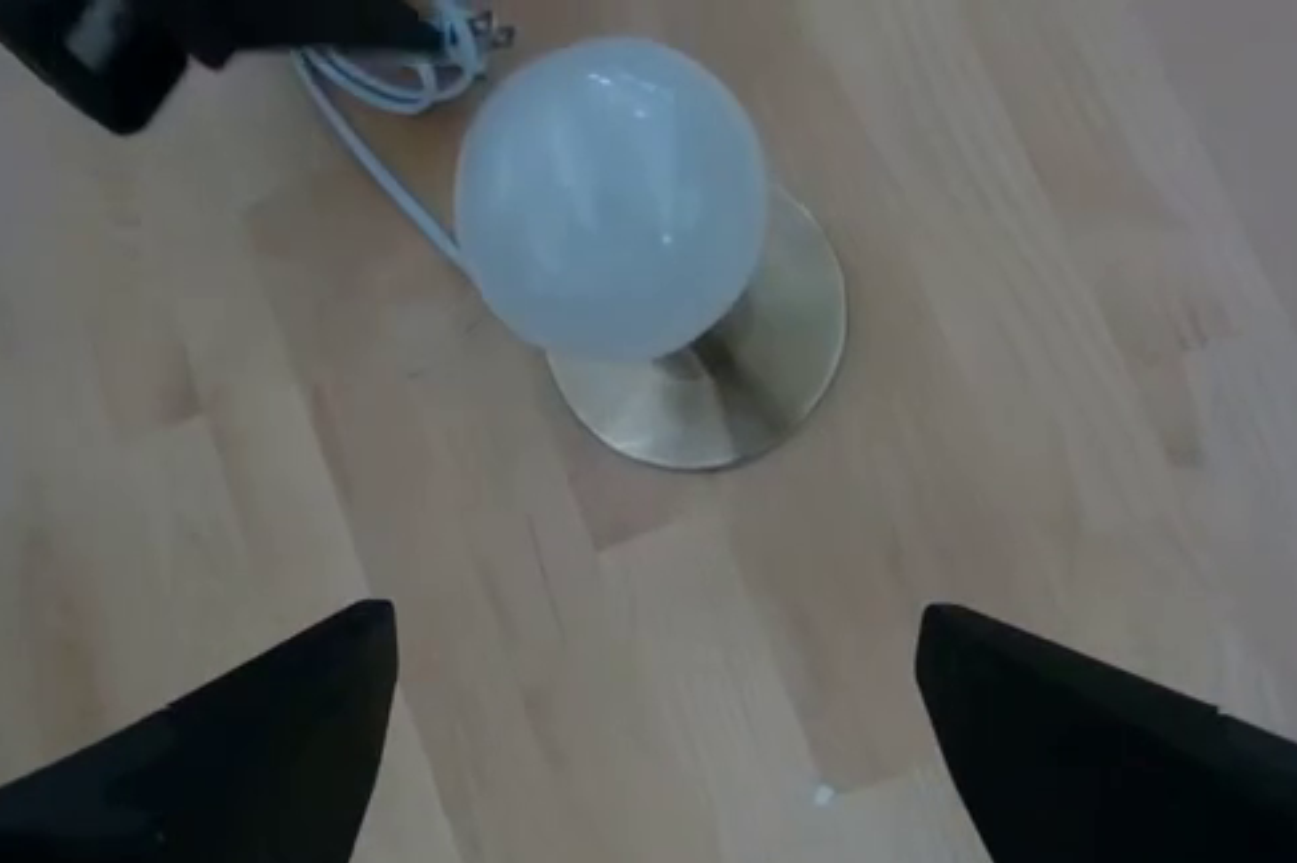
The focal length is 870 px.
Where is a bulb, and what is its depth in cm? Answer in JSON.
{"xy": [611, 182], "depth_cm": 15.3}
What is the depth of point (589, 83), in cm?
15.3
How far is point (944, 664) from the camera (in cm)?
9.9
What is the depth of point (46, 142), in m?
0.370
